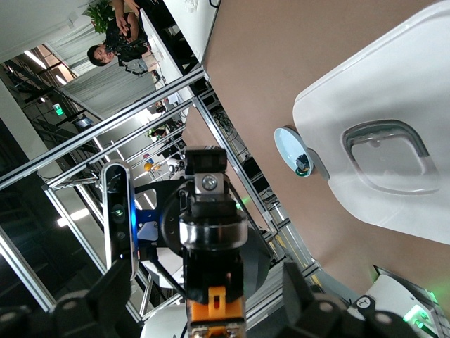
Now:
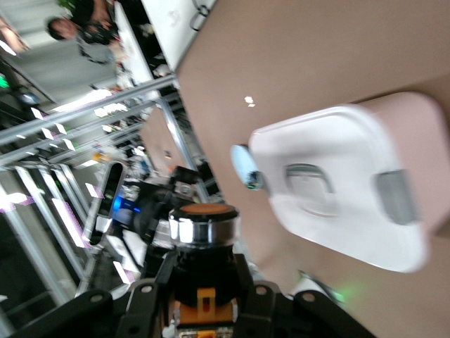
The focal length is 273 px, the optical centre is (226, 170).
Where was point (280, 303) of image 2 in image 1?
on the gripper
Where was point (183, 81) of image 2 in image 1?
[212, 70]
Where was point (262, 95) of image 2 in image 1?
[301, 60]
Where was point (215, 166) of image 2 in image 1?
[260, 159]
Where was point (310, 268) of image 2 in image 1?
[388, 262]
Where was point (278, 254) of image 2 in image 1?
[343, 247]
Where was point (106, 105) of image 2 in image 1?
[141, 111]
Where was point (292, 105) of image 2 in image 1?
[341, 61]
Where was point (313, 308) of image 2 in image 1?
on the gripper
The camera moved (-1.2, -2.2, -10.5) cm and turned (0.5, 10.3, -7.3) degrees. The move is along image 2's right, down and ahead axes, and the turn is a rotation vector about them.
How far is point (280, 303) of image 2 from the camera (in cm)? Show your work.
Same point in image 1: it moves with the camera, so can't triangulate
Estimated depth ≈ 11.3 cm
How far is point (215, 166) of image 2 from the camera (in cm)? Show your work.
Same point in image 1: (260, 159)
Lens distortion: small
Without the rotation = (260, 159) rotated by (-0.5, -10.3, 7.3) degrees = (212, 163)
Shift in x = 212 − 215 = -3 px, too small to triangulate
Estimated depth ≈ 139.4 cm
